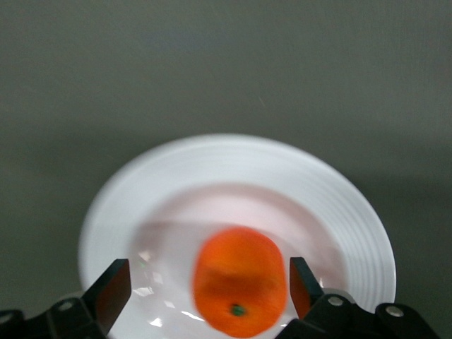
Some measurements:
How deep is the plate at [340, 211] relative to the fingertips, in the gripper's pointing direction in m? Use a full sentence.
Ignoring sideways offset, the plate at [340, 211] is ahead of the fingertips along the gripper's axis by 0.022 meters.

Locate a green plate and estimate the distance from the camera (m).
I'd need a view that shows the green plate, and this one doesn't.

